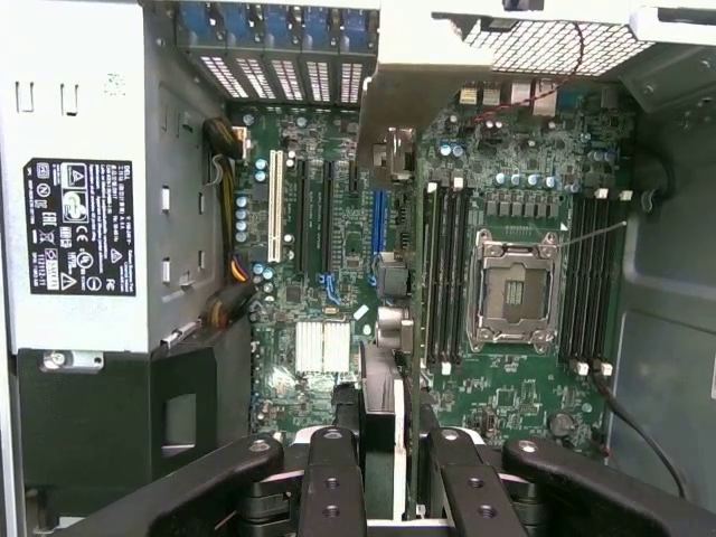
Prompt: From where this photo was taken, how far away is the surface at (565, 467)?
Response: 93 mm

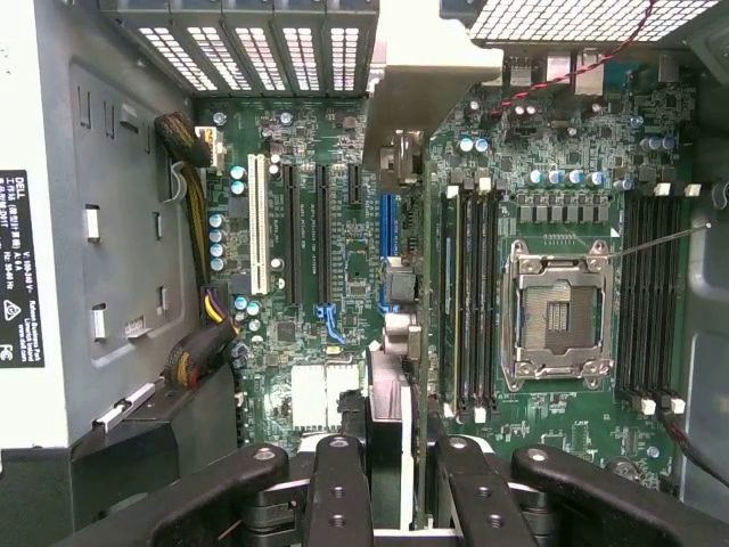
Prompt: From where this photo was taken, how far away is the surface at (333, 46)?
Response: 207 mm

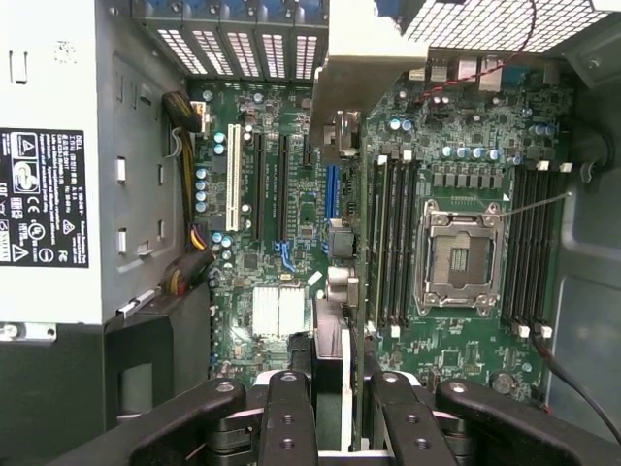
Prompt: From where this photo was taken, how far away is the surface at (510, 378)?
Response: 347 mm

